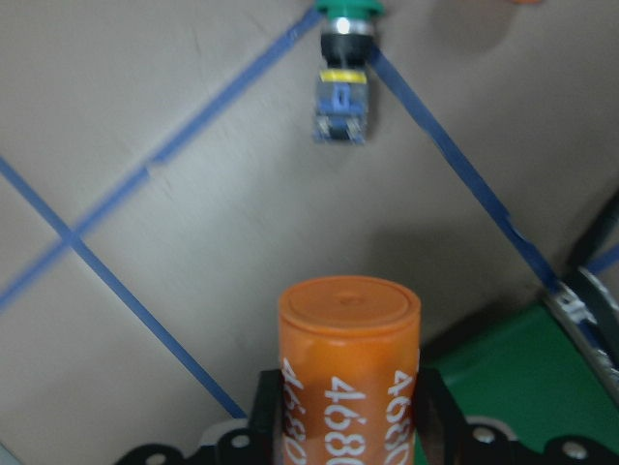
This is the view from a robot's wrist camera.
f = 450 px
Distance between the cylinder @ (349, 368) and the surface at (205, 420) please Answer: I'd say 262 millimetres.
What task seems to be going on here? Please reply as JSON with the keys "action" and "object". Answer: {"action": "gripping or moving", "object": "orange cylinder with white numbers"}
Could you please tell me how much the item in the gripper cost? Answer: Sorry, the photo can't show its price.
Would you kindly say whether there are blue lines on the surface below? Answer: Yes, there are.
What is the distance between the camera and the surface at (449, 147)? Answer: Around 280 millimetres.
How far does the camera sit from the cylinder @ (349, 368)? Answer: Looks like 131 millimetres.
